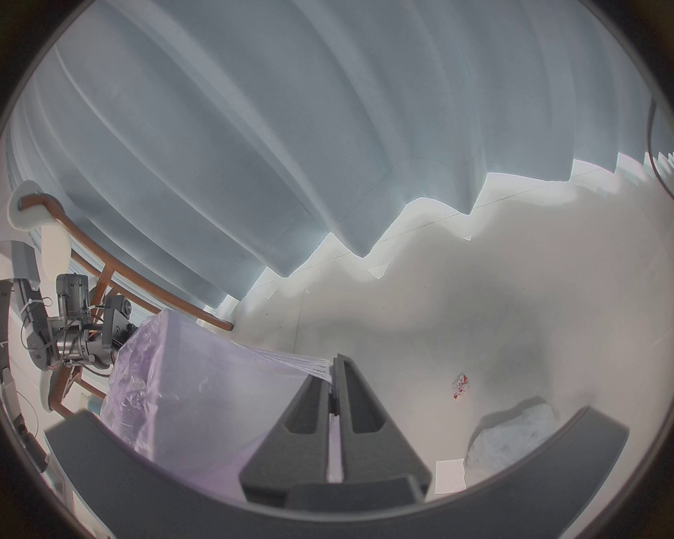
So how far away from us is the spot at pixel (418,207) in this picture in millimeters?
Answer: 352 millimetres.
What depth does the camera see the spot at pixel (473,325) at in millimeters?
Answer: 200 millimetres.
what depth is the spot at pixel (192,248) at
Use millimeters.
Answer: 383 millimetres.
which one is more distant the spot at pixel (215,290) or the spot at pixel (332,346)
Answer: The spot at pixel (215,290).
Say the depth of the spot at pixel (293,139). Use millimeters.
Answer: 197 millimetres.
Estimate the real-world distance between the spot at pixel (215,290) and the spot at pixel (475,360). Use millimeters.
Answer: 703 millimetres.
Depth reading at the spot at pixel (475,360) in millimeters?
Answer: 176 millimetres.
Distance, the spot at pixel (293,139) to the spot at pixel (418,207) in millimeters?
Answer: 278 millimetres.
